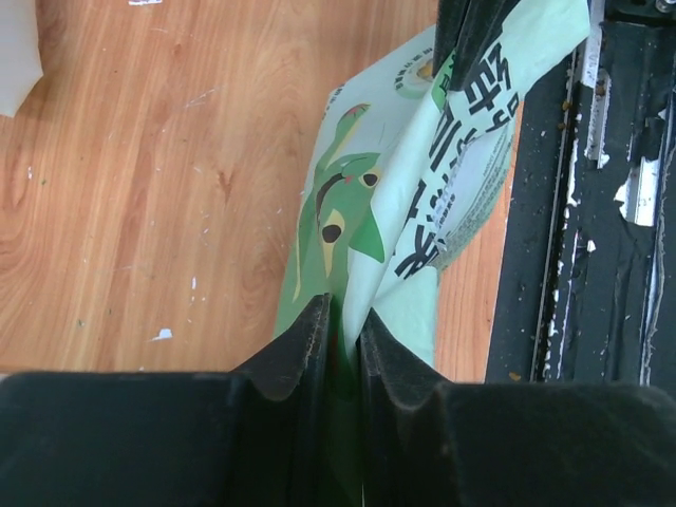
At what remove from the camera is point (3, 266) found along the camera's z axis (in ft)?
0.982

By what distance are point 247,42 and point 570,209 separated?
0.265 meters

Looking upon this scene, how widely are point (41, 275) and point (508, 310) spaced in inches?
13.47

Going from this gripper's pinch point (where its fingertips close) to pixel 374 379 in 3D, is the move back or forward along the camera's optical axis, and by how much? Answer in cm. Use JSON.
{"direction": "back", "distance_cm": 7.2}

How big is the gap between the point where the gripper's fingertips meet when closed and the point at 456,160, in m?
0.080

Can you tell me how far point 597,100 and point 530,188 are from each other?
2.97 inches

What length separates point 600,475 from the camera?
0.029 meters

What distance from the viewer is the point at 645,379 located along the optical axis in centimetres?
27.1

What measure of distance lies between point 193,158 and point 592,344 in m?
0.310

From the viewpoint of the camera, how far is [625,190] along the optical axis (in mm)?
287

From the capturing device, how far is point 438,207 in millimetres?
167

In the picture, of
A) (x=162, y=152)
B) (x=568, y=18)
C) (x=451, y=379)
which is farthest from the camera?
(x=162, y=152)

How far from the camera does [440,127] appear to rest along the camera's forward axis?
0.157 metres

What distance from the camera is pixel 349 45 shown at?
11.98 inches

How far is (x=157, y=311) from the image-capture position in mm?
292

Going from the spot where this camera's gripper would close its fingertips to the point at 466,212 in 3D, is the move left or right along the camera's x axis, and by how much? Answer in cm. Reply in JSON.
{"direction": "right", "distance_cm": 5.4}

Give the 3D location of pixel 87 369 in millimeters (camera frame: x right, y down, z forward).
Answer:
(-183, 80, 290)

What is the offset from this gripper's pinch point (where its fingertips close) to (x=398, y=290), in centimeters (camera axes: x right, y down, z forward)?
(2.1, -0.6, 0.5)

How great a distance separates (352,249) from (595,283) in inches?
9.25

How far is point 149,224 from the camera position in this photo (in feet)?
0.978

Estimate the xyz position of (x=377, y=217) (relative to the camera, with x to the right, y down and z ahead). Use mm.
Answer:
(10, -12, 124)

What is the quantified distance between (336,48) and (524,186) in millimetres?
174

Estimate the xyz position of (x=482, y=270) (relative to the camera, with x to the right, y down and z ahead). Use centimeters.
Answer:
(9.5, 0.9, 28.6)

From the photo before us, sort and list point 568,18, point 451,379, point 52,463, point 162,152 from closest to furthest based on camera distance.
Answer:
point 52,463, point 568,18, point 451,379, point 162,152

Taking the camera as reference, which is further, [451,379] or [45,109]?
[45,109]

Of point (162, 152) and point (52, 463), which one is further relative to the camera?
point (162, 152)
